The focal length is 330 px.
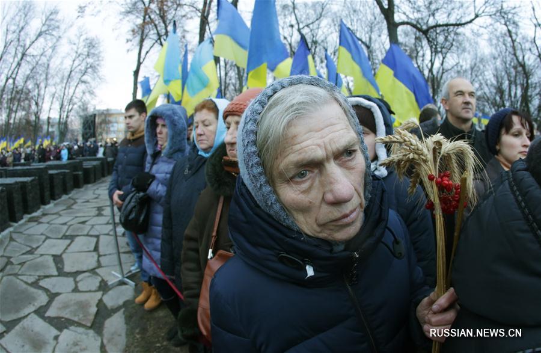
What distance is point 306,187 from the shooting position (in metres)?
1.04

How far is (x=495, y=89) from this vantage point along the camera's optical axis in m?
29.1

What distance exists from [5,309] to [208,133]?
353cm

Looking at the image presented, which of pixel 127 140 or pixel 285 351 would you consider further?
pixel 127 140

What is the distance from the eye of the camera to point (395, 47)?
588 cm

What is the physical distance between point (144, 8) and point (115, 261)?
10676mm

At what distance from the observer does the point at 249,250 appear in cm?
111

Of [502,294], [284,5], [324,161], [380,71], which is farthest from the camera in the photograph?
[284,5]

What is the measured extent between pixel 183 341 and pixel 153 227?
3.91 ft

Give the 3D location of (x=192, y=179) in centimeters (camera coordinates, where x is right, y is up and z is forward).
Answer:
(-64, -2, 270)

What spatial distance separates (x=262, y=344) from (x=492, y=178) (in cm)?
219

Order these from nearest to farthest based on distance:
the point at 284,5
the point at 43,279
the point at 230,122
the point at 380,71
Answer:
the point at 230,122 → the point at 43,279 → the point at 380,71 → the point at 284,5

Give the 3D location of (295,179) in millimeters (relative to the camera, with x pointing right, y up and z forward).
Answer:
(80, -10, 1051)

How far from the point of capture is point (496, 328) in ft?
2.64

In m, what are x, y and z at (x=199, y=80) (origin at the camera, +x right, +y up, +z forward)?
(-1.38, 1.85, 6.36)

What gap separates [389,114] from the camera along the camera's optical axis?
2461mm

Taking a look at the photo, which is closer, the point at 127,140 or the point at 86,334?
the point at 86,334

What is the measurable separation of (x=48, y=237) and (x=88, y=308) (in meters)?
3.27

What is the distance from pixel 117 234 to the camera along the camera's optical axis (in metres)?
7.05

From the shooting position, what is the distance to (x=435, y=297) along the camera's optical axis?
109 centimetres

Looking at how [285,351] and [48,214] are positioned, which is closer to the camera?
[285,351]

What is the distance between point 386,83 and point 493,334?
5.57 m

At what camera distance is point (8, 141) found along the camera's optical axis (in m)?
31.0
